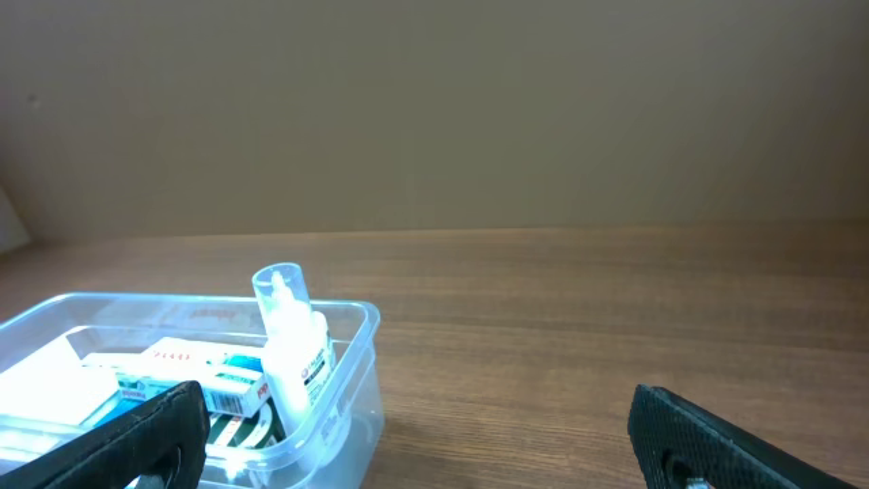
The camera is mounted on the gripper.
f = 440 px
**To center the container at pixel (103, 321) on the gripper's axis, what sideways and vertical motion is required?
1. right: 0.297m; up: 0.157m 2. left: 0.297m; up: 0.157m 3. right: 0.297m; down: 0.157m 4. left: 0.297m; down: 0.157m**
4. left: 0.297m; down: 0.157m

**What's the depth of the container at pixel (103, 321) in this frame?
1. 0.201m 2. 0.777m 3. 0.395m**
3. 0.395m

